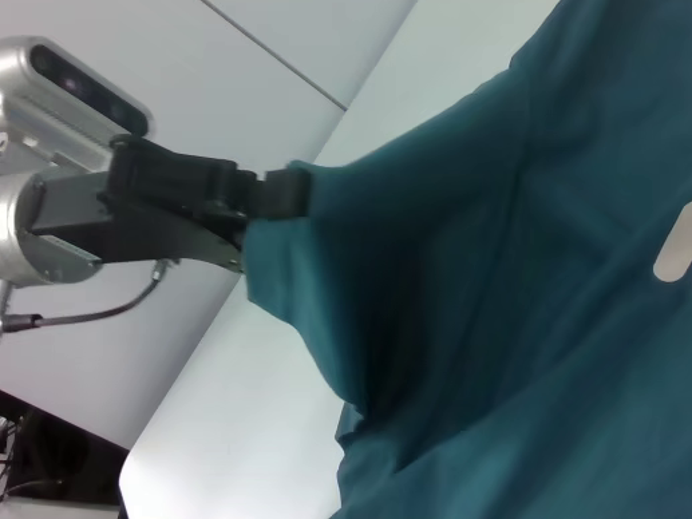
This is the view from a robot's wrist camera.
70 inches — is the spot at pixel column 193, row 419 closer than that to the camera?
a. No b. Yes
b.
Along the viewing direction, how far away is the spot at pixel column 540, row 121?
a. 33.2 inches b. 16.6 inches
b.
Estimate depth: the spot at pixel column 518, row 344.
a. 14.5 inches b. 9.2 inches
a.
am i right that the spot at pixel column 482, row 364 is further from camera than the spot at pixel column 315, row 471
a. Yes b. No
b.
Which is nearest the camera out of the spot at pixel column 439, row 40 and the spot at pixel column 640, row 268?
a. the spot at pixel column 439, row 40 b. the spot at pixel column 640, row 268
b.
